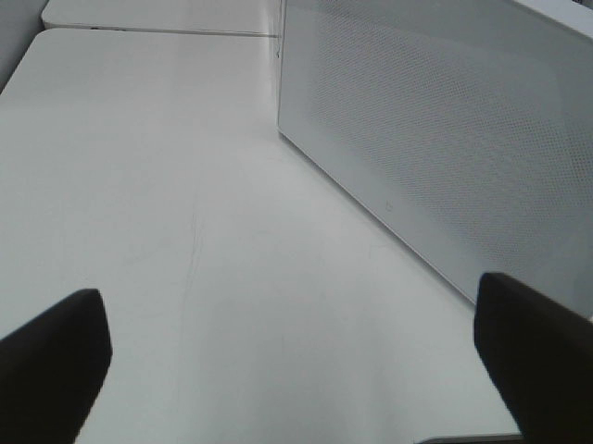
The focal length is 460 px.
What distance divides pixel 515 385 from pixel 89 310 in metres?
0.10

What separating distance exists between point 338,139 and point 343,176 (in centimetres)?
4.5

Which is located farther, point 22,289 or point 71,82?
point 71,82

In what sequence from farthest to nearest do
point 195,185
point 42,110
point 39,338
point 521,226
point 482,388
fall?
point 42,110, point 195,185, point 482,388, point 521,226, point 39,338

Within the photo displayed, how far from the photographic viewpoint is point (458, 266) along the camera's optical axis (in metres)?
0.42

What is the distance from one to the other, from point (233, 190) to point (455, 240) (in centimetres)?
24.0

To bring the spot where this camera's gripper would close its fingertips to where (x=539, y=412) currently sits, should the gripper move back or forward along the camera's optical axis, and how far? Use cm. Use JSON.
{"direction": "back", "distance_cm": 2.4}

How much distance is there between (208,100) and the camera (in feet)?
2.02

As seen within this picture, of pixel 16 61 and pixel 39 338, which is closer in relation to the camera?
pixel 39 338

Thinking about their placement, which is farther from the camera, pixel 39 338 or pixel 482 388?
pixel 482 388

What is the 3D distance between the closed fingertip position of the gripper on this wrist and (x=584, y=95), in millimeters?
243

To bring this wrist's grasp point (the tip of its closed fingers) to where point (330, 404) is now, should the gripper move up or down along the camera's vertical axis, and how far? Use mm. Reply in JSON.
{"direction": "down", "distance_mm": 131}

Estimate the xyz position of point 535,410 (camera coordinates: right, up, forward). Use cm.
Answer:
(5.1, -4.4, 9.8)

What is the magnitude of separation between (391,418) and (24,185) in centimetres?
43.4

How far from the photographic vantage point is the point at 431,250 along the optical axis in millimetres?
442

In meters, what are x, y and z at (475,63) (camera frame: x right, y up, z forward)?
(0.123, 0.094, 0.314)

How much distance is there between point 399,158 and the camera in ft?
1.36

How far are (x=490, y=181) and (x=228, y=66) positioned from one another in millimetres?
443

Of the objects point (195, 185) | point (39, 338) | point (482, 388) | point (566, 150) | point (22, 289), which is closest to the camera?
point (39, 338)

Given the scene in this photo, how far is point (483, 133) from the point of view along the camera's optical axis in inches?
13.18

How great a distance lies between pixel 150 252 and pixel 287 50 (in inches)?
9.67

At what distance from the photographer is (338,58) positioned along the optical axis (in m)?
0.42

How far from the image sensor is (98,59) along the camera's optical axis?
0.66m

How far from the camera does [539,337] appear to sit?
0.310 ft

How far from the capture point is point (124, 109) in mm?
591

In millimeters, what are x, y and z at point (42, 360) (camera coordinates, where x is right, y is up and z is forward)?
(-50, -32, 92)

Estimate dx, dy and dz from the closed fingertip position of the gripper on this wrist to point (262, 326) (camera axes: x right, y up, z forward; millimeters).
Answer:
(-28, -80, 288)
